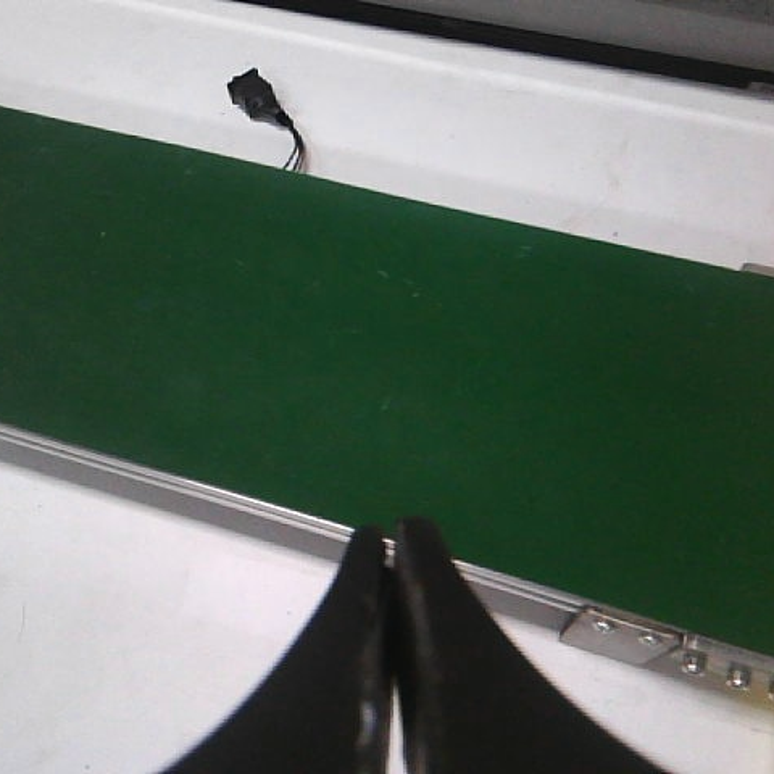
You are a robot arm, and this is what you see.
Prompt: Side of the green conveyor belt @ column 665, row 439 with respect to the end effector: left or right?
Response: right

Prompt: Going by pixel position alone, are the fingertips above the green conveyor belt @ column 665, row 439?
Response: no

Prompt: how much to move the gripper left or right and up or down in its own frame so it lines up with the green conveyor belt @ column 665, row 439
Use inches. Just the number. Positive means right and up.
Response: (3.9, -2.1)

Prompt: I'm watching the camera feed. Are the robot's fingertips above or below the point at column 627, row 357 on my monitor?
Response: below

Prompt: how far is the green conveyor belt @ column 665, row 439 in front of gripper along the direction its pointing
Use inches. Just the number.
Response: 6.3

